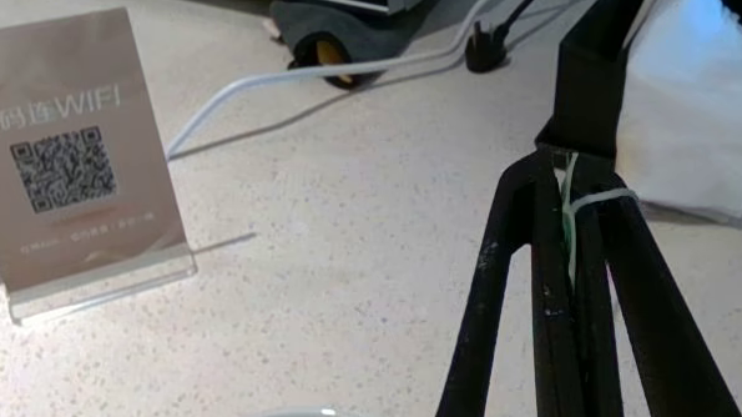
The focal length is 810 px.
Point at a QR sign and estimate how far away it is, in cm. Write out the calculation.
Pixel: (65, 166)
Edges: (22, 180), (107, 158)
Size in pixels = sqrt((107 - 22)^2 + (180 - 158)^2) = 88 px
Physical size: about 4.3 cm
Depth = focal length * physical size / size in pixels = 810 * 4.3 / 88 = 39.6 cm
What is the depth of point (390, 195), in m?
0.542
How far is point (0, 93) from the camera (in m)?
0.388
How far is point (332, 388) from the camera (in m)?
0.413
